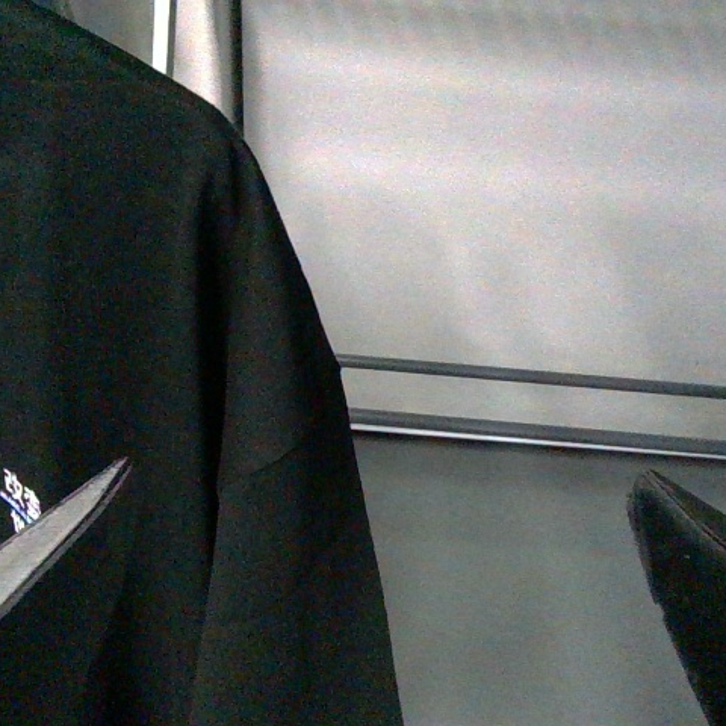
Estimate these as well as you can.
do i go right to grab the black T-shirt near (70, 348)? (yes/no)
no

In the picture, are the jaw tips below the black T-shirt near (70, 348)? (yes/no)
yes

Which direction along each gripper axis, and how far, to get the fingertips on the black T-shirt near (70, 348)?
10.1 cm to the left / 3.3 cm down / 11.2 cm forward

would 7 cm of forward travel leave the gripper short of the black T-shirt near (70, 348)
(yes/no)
yes

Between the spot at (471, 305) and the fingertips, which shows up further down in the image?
the fingertips

